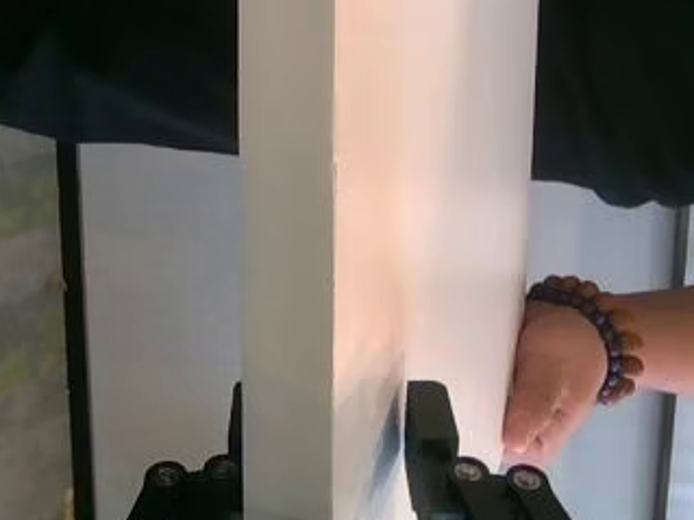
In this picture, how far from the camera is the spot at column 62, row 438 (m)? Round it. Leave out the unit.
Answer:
1.54
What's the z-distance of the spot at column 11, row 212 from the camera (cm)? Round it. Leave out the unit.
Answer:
134
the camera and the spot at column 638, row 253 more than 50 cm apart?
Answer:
yes
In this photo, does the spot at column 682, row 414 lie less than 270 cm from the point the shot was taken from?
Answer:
yes
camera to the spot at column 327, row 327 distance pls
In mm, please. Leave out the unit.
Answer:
128
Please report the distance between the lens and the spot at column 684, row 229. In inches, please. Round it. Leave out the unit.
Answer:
47
